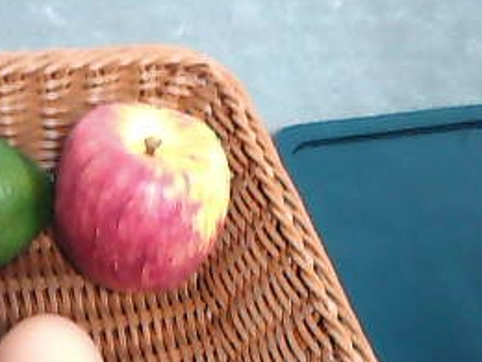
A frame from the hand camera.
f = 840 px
- open gripper how much for the red-yellow apple at <145, 168>? (in m) No need to be exact.
- Maybe 0.07 m.
